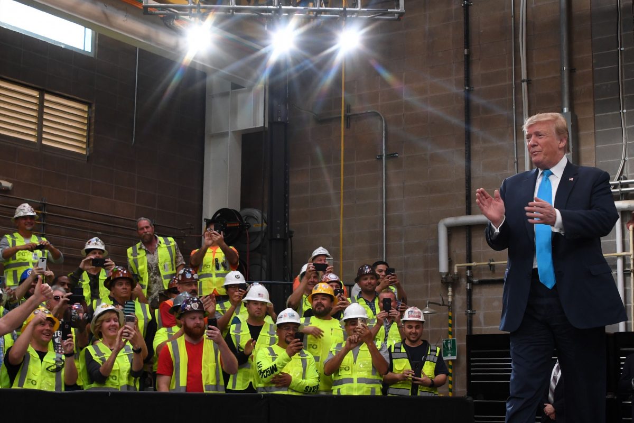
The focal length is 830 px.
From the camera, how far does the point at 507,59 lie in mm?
13531

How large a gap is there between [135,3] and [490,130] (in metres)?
5.91

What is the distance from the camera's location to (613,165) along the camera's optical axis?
40.5 feet

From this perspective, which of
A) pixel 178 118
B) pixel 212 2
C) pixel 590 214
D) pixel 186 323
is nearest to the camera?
pixel 590 214

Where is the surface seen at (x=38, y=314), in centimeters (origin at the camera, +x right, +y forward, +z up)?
(-210, 627, -78)

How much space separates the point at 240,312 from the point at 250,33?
6.13 metres

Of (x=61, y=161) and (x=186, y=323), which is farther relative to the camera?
(x=61, y=161)

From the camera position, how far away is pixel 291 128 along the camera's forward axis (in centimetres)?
1574

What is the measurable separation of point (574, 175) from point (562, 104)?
935 centimetres

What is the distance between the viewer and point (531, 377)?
359 centimetres

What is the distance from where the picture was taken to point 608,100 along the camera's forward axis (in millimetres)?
12547

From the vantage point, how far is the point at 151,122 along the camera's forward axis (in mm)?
14984

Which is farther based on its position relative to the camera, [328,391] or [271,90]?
[271,90]

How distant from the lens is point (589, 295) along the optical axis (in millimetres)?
3607

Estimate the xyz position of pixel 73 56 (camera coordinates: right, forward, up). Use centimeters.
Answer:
(-403, 1379, 257)

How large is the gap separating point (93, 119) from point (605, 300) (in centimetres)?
1170

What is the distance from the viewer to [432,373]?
27.4 feet

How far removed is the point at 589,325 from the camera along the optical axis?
3551 millimetres

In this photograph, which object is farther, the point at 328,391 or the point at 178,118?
the point at 178,118

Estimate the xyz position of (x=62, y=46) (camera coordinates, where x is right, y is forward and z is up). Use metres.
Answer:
(-4.17, 13.62, 2.70)

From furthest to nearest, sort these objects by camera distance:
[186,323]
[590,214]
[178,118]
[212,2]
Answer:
[178,118]
[212,2]
[186,323]
[590,214]

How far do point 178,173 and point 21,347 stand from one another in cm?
928

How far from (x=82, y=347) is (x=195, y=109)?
28.6 ft
